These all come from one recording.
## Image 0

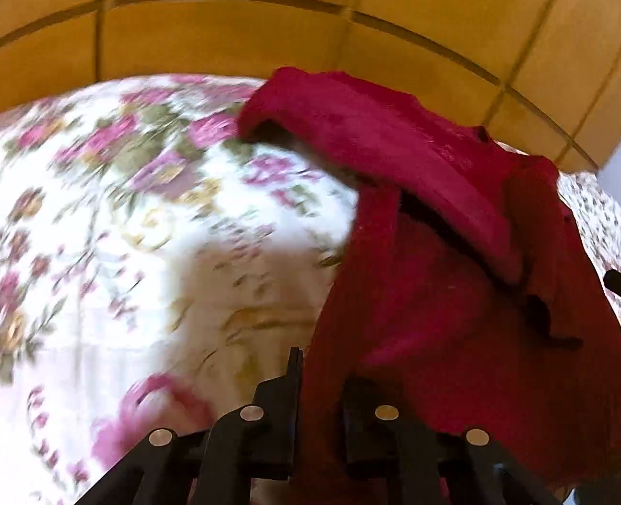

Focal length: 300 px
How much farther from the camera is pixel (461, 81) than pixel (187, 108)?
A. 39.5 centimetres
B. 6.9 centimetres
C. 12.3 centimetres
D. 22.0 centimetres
D
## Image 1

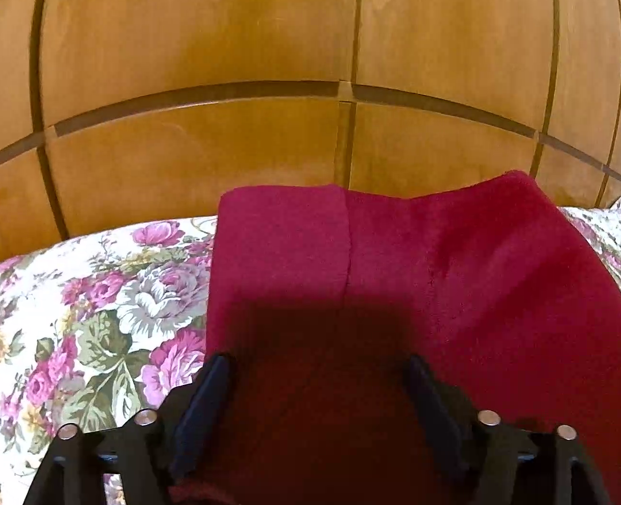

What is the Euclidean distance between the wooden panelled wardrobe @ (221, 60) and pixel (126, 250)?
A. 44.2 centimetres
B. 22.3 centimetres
B
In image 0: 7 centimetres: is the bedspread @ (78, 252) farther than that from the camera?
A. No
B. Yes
B
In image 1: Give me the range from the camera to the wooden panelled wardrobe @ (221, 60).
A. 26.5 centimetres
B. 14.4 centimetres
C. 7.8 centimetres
A
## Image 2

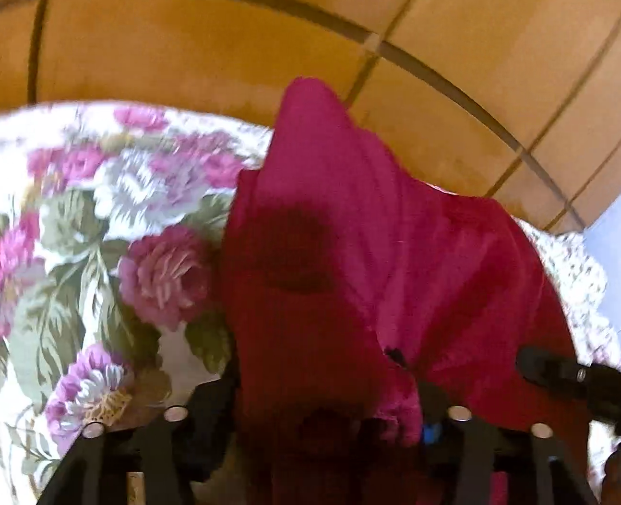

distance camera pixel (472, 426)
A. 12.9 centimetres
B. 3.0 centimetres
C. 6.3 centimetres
C
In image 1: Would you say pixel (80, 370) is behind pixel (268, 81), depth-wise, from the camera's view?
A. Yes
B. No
B
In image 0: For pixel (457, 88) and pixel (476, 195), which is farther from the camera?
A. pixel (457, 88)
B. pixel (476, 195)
A
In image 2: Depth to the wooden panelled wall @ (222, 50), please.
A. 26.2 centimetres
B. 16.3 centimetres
A
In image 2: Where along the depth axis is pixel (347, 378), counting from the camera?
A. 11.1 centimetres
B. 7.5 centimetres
B
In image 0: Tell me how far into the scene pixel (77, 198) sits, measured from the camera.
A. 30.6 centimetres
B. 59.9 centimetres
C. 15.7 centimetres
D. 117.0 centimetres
C
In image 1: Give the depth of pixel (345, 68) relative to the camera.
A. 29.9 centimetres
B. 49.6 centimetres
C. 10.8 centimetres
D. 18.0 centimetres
A
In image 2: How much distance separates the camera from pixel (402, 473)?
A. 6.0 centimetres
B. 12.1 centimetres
A
